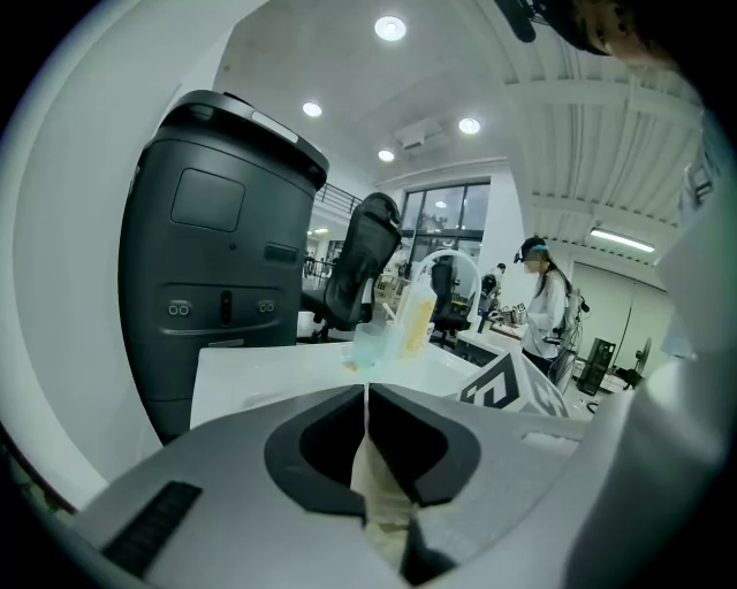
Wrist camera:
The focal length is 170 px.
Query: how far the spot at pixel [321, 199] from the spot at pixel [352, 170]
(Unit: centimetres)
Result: 162.1cm
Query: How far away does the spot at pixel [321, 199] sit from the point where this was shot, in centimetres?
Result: 504.0cm
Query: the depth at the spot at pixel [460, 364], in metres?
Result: 0.545m
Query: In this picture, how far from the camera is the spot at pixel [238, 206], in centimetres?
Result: 33.4cm
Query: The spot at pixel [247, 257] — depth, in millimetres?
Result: 389mm
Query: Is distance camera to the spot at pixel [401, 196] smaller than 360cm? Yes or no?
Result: no
